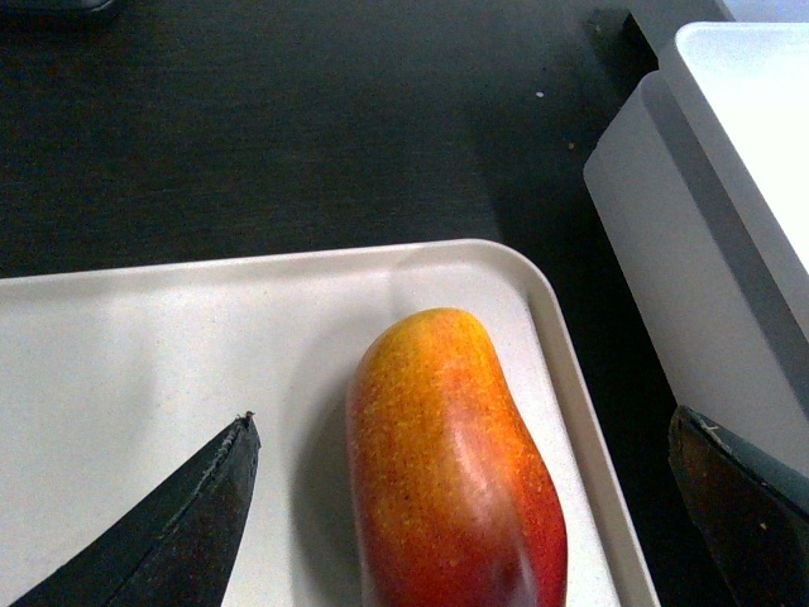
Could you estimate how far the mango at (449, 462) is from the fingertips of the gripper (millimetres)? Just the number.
32

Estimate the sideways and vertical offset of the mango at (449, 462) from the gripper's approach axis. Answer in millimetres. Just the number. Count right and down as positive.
(-1, 27)

